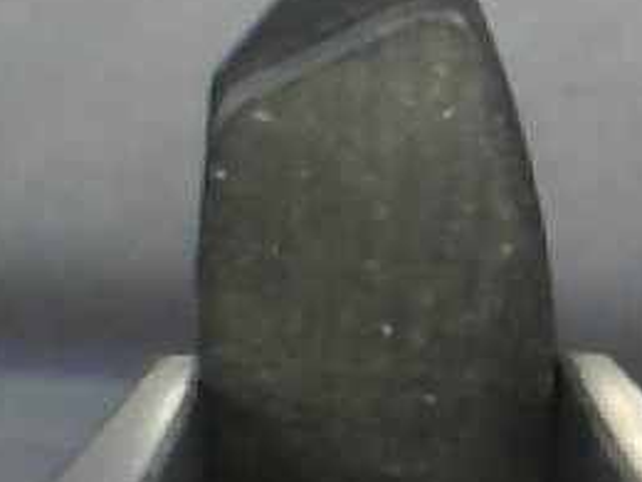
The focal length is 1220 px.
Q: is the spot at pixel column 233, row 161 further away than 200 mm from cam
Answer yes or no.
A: No
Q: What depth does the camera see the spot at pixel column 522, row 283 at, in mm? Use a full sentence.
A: From the viewpoint of this photo, the spot at pixel column 522, row 283 is 121 mm away.
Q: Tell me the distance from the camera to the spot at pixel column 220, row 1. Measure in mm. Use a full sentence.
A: The spot at pixel column 220, row 1 has a depth from the camera of 763 mm.
